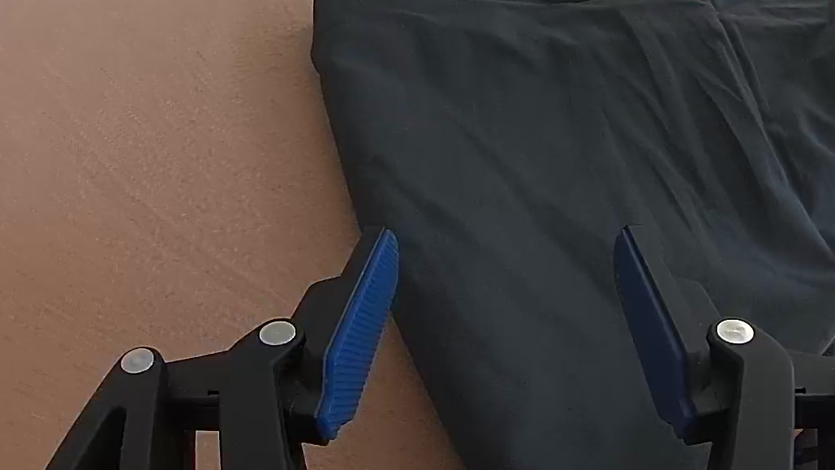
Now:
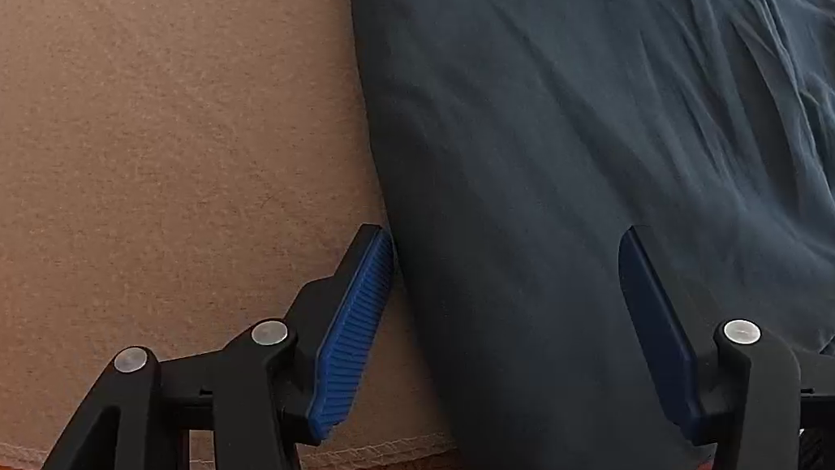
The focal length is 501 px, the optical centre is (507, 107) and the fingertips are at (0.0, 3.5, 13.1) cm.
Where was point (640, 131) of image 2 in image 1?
[610, 215]
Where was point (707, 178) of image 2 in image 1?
[679, 241]
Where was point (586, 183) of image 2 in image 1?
[562, 284]
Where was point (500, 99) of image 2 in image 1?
[477, 224]
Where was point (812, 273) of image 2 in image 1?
[792, 305]
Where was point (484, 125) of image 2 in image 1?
[465, 253]
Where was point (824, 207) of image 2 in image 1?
[802, 233]
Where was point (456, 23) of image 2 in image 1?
[430, 161]
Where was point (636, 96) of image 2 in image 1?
[603, 178]
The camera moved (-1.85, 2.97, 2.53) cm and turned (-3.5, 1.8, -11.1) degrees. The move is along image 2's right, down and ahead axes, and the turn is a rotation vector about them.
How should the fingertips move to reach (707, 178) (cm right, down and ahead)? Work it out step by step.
Same point in image 1: (679, 241)
Lens distortion: small
Without the rotation = (679, 241) rotated by (3.5, -1.8, 11.1) degrees = (634, 236)
Parallax in x = 634 − 707 = -73 px
Pixels from centre = 634 − 507 = 127 px
Depth = (focal length × move right − pixels from centre × move ahead) ÷ parallax = (501 × (-1.85) − 127 × 2.53) ÷ (-73) = (-926.85 − 321.31) ÷ (-73) = -1248.16 ÷ (-73) = 17.1 cm
Right of the camera ≈ 7.3 cm
Down from the camera ≈ 2.6 cm
From the fingertips = (right, down, depth) − fingertips = (7.3, 2.6, 17.1) − (0.0, 3.5, 13.1) = (7.3, -0.9, 4.0) cm
If I closed now, would that point be between the fingertips? no
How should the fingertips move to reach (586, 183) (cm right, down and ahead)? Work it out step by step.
Same point in image 1: (562, 284)
Lens distortion: too large to triangulate
Depth by eye ≈ 14.4 cm
Right of the camera = (x − centre x) × depth ÷ focal length = (586 − 507) × 14.4 ÷ 501 = 2.3 cm
Down from the camera = (y − centre y) × depth ÷ focal length = (183 − 107) × 14.4 ÷ 501 = 2.2 cm
From the fingertips = (right, down, depth) − fingertips = (2.3, 2.2, 14.4) − (0.0, 3.5, 13.1) = (2.3, -1.3, 1.3) cm
If I closed now, would that point be between the fingertips? no
